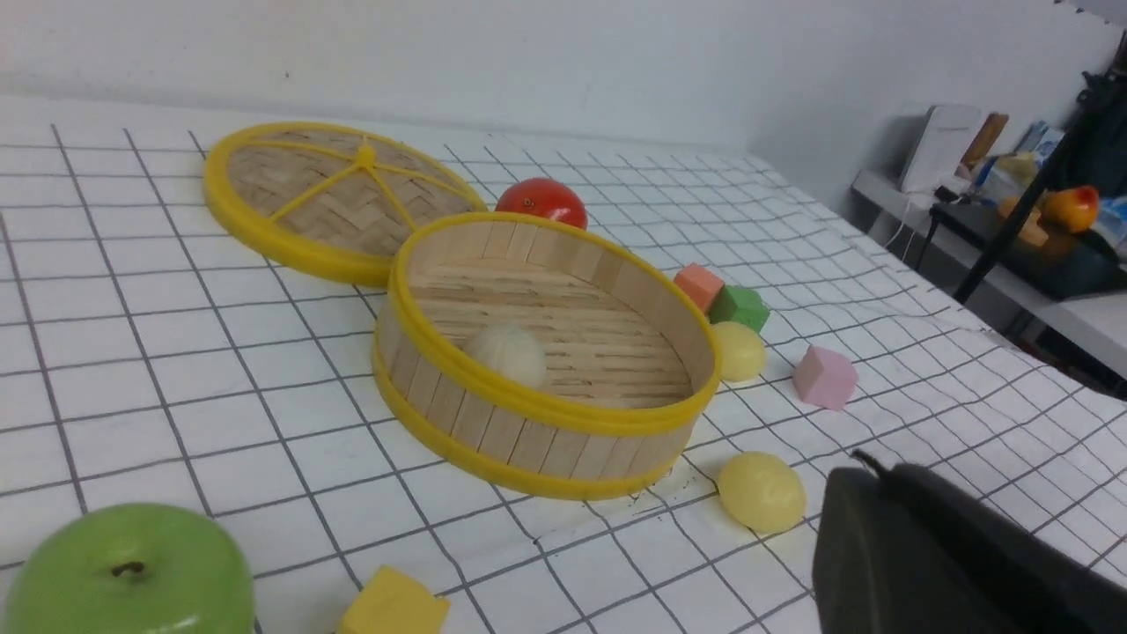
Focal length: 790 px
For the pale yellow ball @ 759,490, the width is 5.3 centimeters.
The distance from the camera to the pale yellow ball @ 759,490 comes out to 47.2 centimeters.
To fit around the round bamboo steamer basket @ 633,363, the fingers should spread 19.8 centimeters.
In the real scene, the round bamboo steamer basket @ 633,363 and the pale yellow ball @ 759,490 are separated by 11.7 centimeters, point to point.
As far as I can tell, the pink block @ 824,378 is 61.8 centimeters from the camera.
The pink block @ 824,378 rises 3.5 centimeters from the tabletop.
